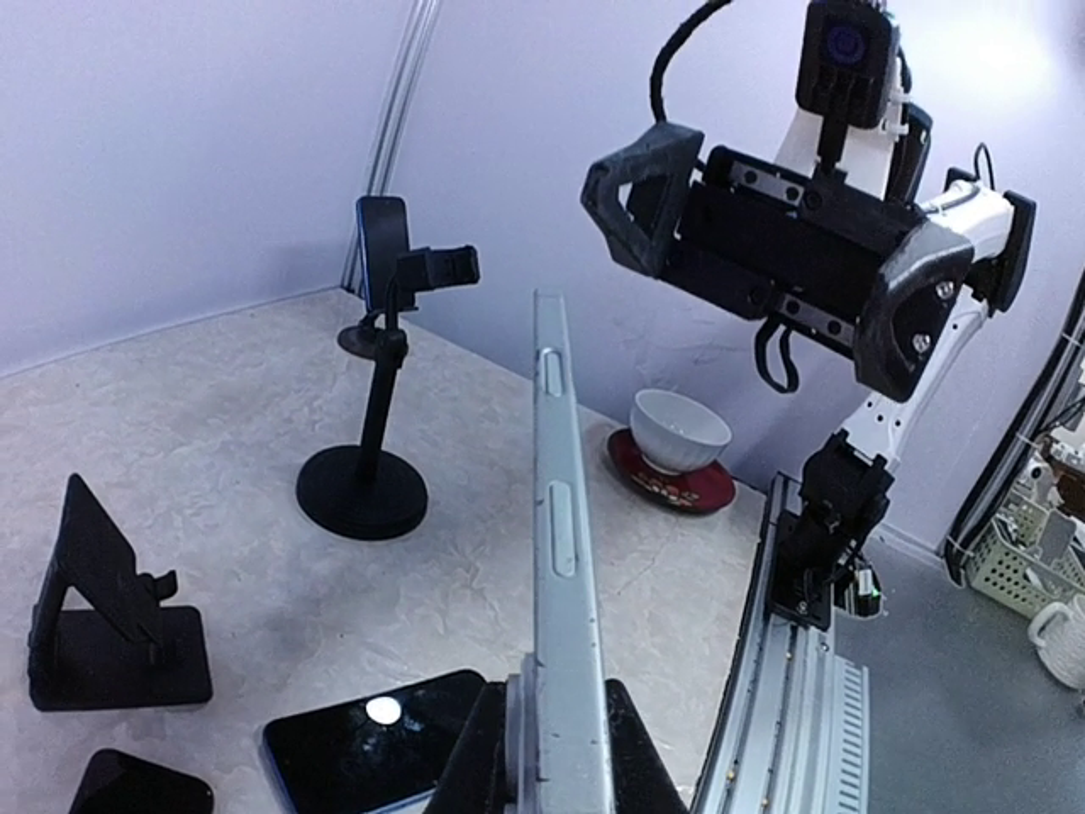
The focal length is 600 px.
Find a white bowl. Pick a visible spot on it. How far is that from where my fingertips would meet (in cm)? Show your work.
Where the fingertips would meet: at (551, 704), depth ≈ 9.4 cm
White bowl: at (675, 448), depth ≈ 63.3 cm
Forward = object depth - fingertip depth = 63.3 - 9.4 = 53.9 cm
Right of the fingertips ≈ 14.0 cm
Down from the fingertips ≈ -0.7 cm
Straight-line distance = sqrt(forward^2 + right^2 + down^2) = sqrt(53.9^2 + 14.0^2 + (-0.7)^2) = 55.7 cm
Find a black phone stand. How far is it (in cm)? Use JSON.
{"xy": [126, 653], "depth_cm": 27.1}
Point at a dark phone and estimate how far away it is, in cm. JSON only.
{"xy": [341, 762], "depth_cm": 27.0}
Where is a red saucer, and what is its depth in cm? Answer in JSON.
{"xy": [706, 490], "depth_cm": 66.1}
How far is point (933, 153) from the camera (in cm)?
58.1
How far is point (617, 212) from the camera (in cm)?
20.2
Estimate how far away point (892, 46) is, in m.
0.167
